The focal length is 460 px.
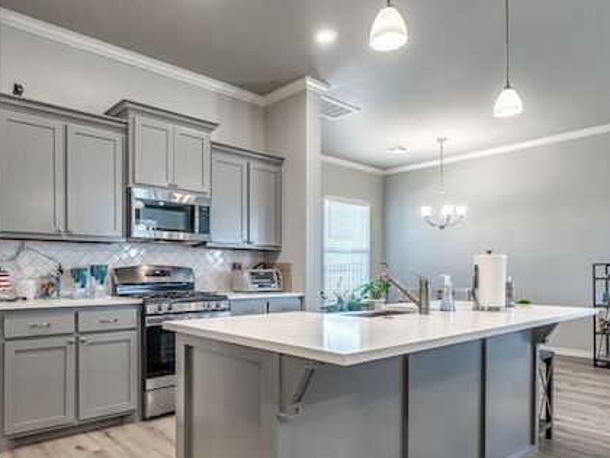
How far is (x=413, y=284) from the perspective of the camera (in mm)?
8284

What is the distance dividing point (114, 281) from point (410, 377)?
2.84m

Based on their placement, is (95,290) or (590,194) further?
(590,194)

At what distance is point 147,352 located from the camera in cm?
340

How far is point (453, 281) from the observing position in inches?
296

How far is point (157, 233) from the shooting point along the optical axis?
12.9ft

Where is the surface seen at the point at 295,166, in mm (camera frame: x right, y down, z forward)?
(-108, -629, 4886)

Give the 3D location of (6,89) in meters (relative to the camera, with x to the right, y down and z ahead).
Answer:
(-2.25, -1.04, 3.50)

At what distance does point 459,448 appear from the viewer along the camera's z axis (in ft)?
7.31

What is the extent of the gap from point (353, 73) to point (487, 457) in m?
3.51

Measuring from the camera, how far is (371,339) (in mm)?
1439

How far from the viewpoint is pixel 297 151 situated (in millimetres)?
4878

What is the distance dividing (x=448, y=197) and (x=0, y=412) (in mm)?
6696

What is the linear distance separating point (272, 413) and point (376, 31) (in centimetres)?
169

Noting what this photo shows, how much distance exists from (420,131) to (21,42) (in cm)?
462

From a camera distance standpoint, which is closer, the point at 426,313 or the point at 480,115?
the point at 426,313

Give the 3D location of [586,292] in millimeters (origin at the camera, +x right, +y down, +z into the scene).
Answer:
(3639, 853, 6160)

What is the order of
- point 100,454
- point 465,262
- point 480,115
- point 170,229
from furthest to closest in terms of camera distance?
point 465,262, point 480,115, point 170,229, point 100,454

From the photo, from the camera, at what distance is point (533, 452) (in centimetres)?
286

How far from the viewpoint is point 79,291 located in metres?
3.62

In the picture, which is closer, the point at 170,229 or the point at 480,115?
the point at 170,229

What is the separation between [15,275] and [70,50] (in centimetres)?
189

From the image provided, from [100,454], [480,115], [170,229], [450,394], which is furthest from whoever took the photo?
[480,115]
